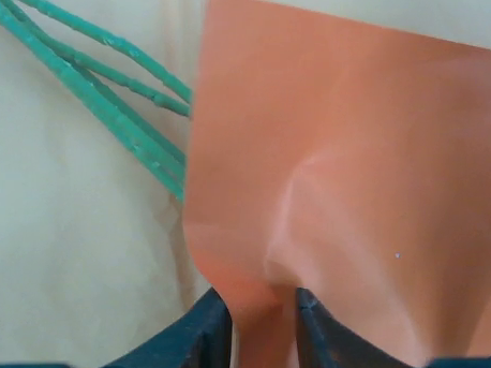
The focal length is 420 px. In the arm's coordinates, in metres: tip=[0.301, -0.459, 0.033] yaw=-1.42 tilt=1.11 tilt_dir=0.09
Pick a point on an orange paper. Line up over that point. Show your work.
Orange paper: at (408, 176)
Where the gripper would land: (261, 294)
Offset right in the picture ≈ 0.061 m
Offset up in the picture ≈ 0.049 m
Picture right, in the arm's axes = (cos(yaw), sin(yaw)) = (cos(-1.42), sin(-1.42)) = (0.150, -0.989)
Picture up, in the arm's axes = (-sin(yaw), cos(yaw)) = (0.989, 0.150)
Move = offset right · picture right + offset up · picture up = 0.061 · (0.150, -0.989) + 0.049 · (0.989, 0.150) = (0.058, -0.053) m
Goal = tip + move = (0.301, -0.459) + (0.058, -0.053) = (0.359, -0.512) m
Length of the move = √(0.058² + (-0.053)²) = 0.079 m
Lined up before the move (within 0.02 m)? 0.079 ≥ 0.02, so no
